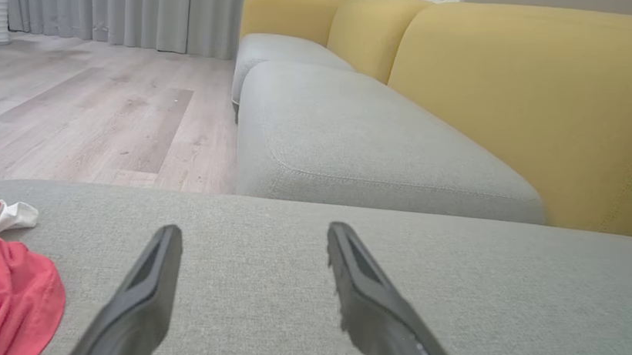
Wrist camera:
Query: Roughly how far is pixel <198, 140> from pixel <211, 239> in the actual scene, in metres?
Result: about 1.323 metres
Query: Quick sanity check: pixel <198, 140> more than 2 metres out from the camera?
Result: nope
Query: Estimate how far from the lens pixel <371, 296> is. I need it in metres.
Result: about 0.079 metres
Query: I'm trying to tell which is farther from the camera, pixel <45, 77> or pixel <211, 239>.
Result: pixel <45, 77>
